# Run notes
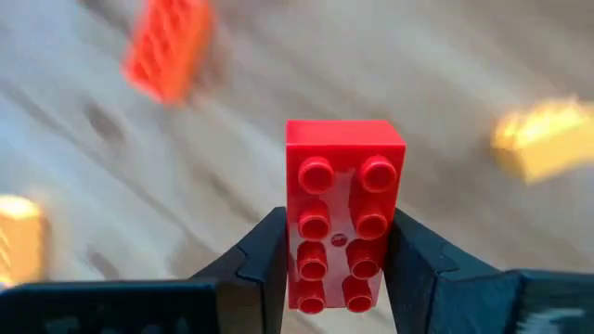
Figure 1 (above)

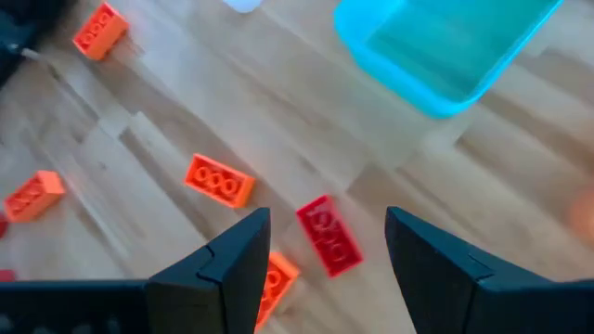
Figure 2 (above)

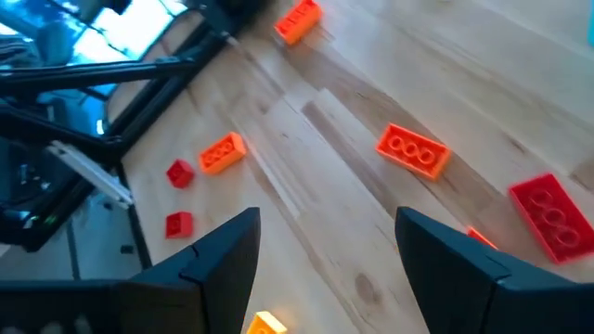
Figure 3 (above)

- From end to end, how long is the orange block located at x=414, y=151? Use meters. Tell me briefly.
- Roughly 0.067 m.
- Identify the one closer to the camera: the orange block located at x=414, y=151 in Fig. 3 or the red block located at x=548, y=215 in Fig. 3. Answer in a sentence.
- The red block is in front.
